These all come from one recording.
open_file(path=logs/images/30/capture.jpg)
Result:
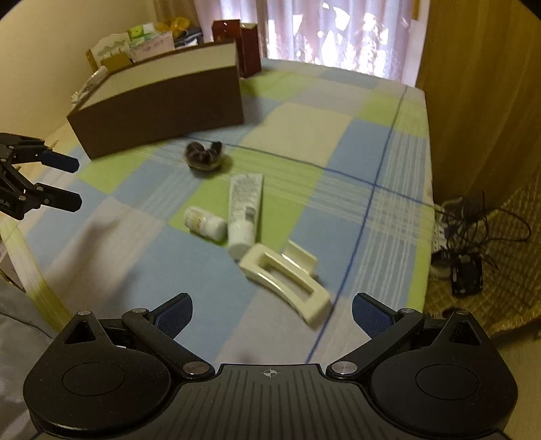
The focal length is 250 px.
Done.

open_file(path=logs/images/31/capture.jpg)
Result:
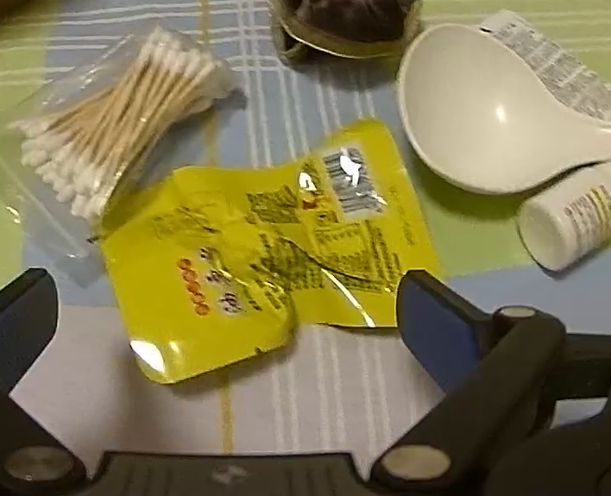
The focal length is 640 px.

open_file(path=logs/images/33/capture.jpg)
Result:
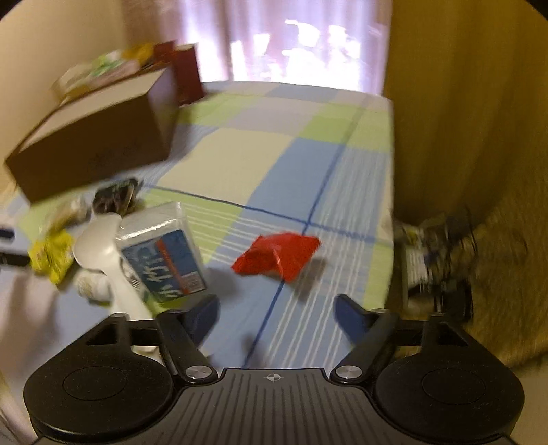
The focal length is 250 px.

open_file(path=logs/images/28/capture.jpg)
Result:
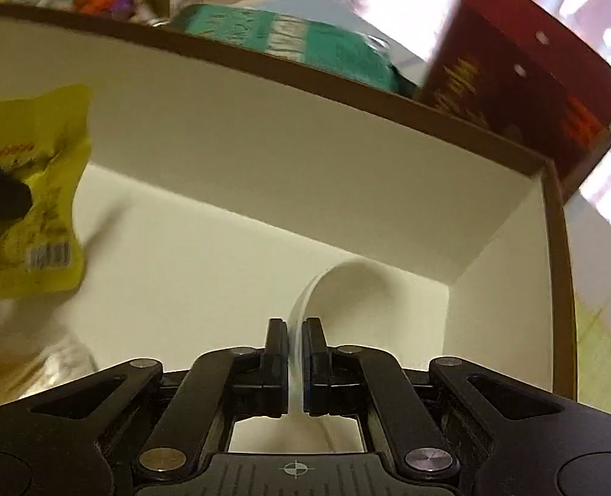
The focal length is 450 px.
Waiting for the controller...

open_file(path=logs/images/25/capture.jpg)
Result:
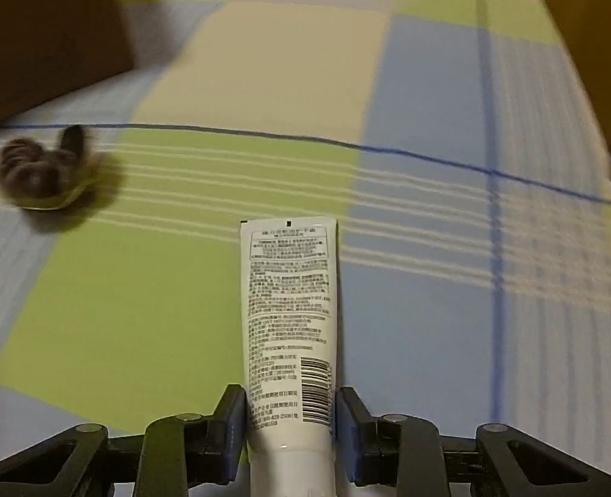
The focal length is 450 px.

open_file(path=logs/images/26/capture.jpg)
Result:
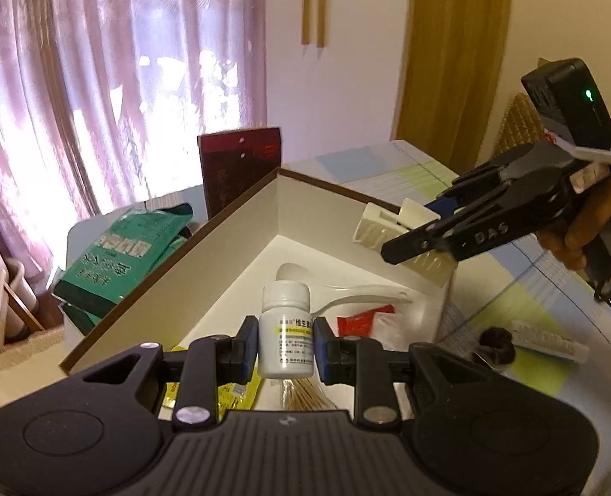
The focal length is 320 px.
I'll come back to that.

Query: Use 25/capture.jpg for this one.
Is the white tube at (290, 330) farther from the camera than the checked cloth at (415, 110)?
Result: No.
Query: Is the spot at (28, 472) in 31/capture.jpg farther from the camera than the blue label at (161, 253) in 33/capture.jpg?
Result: No.
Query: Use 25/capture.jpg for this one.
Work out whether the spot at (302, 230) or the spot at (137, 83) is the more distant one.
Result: The spot at (137, 83).
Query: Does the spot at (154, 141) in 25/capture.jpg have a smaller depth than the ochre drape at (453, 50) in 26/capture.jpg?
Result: Yes.
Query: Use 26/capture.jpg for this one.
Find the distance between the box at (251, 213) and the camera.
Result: About 38.7 centimetres.
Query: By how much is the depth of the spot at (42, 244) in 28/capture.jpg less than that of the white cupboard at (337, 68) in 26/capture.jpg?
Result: 64.7 centimetres.
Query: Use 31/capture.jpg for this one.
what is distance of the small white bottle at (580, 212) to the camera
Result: About 20.7 centimetres.
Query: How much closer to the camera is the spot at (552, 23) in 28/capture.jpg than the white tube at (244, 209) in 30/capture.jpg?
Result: 11.4 centimetres.
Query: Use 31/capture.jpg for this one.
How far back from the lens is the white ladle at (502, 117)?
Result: About 23.1 centimetres.
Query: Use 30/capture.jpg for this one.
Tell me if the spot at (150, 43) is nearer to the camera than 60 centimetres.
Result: No.
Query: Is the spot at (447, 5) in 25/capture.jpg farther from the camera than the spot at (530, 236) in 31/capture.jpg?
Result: Yes.
